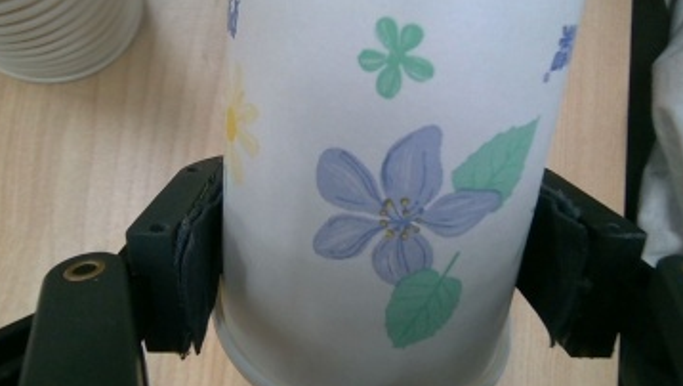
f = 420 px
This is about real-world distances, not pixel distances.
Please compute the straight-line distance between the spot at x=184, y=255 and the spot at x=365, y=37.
4.5cm.
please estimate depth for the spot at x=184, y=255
6.9cm.
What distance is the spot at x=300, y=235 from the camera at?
6.5cm.
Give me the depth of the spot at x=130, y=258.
6.5cm.
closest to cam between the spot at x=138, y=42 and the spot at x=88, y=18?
The spot at x=88, y=18.
